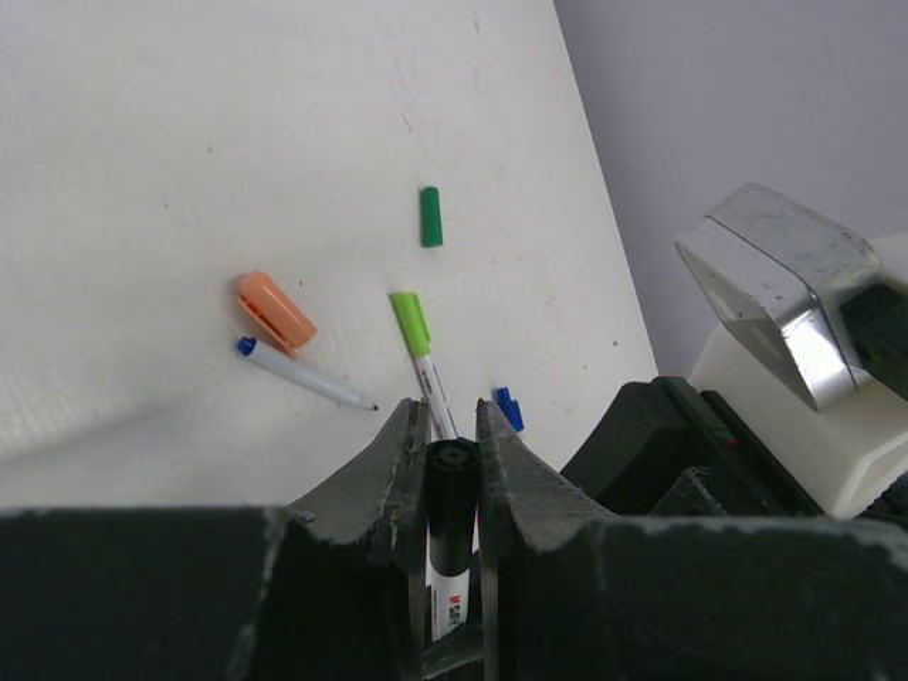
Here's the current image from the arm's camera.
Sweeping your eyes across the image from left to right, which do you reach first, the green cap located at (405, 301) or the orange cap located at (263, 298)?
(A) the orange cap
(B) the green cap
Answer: A
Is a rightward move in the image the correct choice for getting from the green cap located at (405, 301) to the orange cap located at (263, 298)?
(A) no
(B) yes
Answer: A
